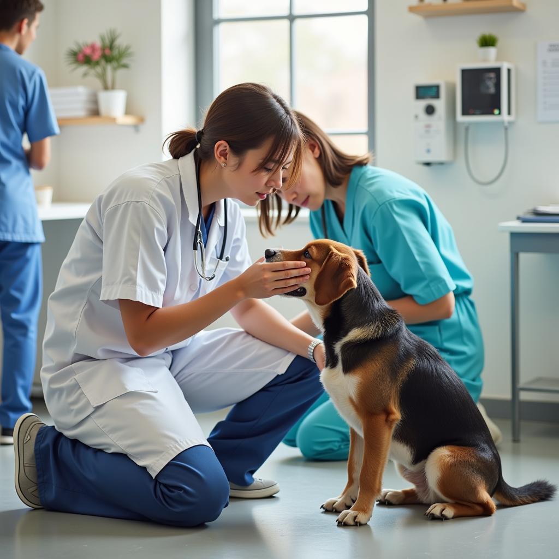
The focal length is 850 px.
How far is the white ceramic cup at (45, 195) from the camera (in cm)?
366.0
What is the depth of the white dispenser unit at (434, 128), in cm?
357.2
